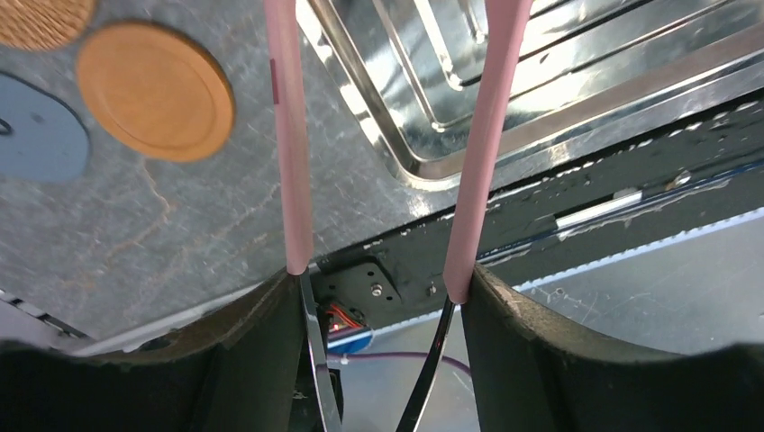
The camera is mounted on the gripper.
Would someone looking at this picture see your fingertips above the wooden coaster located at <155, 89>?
No
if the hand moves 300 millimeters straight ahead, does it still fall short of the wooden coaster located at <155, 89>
No
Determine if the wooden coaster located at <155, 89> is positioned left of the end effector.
Yes
